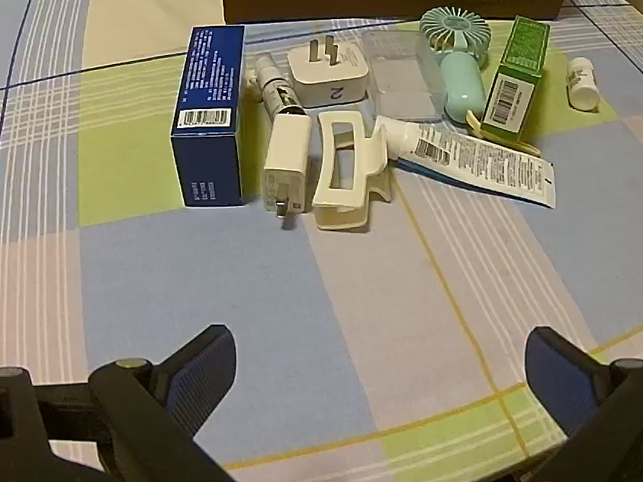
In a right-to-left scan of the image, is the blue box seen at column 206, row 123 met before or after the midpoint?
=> After
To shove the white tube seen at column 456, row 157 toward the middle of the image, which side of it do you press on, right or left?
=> Right
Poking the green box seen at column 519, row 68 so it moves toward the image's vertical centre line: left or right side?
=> Right
